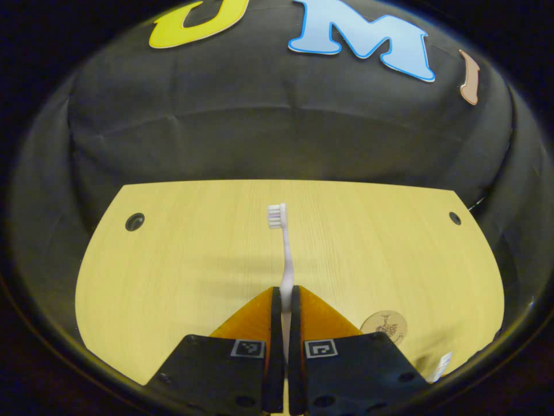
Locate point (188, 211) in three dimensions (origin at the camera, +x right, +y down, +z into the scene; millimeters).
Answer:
(-184, 9, 352)

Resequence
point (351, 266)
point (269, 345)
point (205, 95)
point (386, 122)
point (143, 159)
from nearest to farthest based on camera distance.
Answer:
point (269, 345), point (351, 266), point (205, 95), point (386, 122), point (143, 159)

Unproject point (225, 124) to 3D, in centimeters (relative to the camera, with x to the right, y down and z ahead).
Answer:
(-12.1, -22.0, 37.3)

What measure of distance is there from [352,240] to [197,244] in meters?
0.28

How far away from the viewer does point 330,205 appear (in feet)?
1.26

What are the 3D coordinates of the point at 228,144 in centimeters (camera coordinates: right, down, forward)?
(-11.6, -17.2, 40.6)

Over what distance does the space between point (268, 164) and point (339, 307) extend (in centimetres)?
38.4

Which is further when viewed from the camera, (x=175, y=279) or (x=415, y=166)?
(x=415, y=166)

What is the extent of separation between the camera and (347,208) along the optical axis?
38.0 centimetres

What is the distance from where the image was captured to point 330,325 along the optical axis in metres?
0.08

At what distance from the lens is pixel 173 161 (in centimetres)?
42.2

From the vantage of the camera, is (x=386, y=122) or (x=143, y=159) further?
(x=143, y=159)

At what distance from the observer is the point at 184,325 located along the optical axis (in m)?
0.19

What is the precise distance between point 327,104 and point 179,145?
14.85 inches

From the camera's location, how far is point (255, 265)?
0.913 ft

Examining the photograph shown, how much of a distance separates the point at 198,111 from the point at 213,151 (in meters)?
0.12

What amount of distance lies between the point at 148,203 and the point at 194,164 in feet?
0.54

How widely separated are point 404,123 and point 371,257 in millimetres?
415

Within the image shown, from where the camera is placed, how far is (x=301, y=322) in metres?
0.09

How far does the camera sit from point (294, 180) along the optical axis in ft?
1.45

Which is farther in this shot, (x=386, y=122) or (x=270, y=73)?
(x=386, y=122)

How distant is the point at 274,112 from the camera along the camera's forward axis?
1.188ft

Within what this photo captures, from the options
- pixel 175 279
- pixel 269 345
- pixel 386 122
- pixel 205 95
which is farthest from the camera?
pixel 386 122
